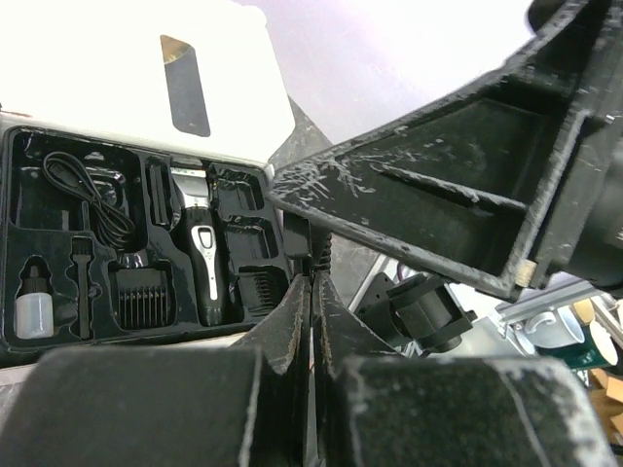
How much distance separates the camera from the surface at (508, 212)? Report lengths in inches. 4.2
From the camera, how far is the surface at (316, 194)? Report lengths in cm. 12.4
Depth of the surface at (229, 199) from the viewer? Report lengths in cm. 43.6
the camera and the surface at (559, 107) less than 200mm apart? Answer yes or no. Yes
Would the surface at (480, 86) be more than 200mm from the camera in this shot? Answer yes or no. No
